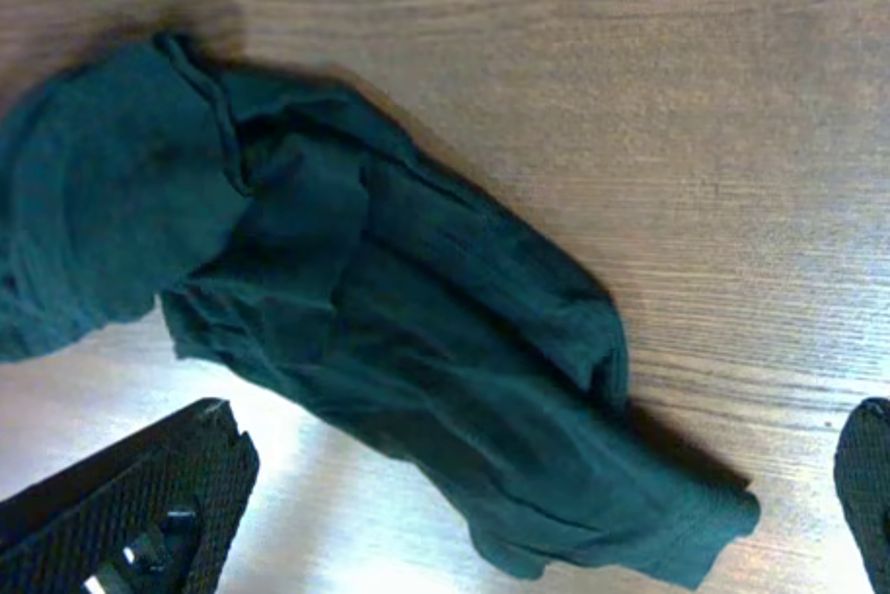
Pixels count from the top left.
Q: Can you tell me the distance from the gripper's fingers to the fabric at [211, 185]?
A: 245 millimeters
